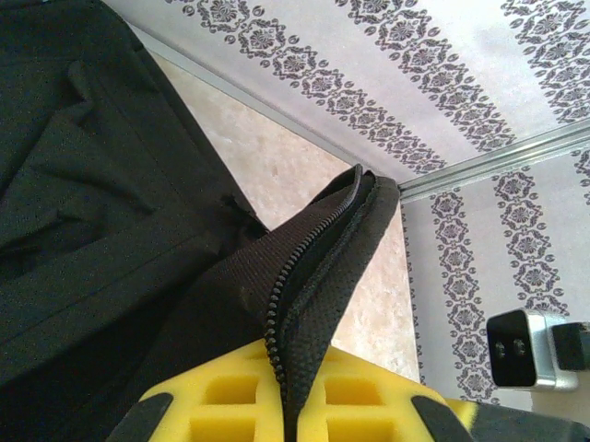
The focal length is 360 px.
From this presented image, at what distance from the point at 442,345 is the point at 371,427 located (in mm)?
763

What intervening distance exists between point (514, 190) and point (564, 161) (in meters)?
0.091

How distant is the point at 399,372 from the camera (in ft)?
2.052

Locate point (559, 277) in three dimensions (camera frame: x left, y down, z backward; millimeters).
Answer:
(-466, 92, -618)

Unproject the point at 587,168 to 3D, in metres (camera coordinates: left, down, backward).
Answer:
(-0.520, -0.098, -0.624)

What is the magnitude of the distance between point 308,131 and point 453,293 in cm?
44.4

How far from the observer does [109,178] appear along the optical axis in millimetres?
307

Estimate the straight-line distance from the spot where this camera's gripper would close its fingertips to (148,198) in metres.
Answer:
0.268

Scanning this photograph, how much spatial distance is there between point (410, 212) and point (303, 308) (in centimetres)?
82.6

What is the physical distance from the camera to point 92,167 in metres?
0.302

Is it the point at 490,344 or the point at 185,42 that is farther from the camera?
the point at 185,42

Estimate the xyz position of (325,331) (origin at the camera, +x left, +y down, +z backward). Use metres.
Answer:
(-0.007, 0.021, -0.072)

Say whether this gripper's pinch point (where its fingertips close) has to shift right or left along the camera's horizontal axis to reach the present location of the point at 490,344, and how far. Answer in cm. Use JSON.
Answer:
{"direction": "right", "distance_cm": 12.5}

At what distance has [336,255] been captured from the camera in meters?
0.086

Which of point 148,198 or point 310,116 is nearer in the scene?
point 148,198

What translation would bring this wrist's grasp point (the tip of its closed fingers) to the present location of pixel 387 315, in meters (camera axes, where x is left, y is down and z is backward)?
(-0.175, 0.128, -0.551)

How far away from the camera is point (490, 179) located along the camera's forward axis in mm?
737

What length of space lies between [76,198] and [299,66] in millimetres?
349

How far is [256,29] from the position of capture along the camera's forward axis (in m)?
0.448

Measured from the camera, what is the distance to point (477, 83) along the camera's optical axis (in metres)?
0.543

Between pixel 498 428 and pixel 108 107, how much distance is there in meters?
0.363

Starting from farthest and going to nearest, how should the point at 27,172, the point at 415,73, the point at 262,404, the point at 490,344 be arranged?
the point at 415,73 → the point at 27,172 → the point at 490,344 → the point at 262,404

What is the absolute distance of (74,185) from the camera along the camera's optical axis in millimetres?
294

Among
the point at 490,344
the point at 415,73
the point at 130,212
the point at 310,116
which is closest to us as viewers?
the point at 490,344

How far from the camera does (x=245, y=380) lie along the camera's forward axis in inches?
2.81

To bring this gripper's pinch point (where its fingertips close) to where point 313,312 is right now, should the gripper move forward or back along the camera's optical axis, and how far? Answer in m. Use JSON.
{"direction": "back", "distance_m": 0.019}

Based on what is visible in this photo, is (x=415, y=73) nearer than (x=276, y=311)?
No
